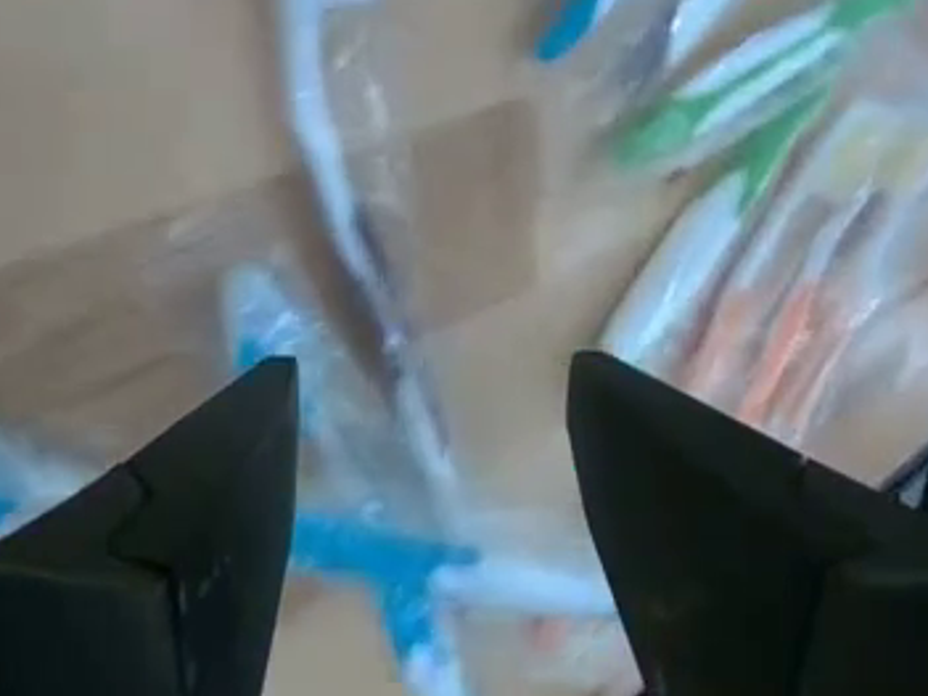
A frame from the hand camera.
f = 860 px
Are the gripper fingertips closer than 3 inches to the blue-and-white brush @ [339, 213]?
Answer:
yes
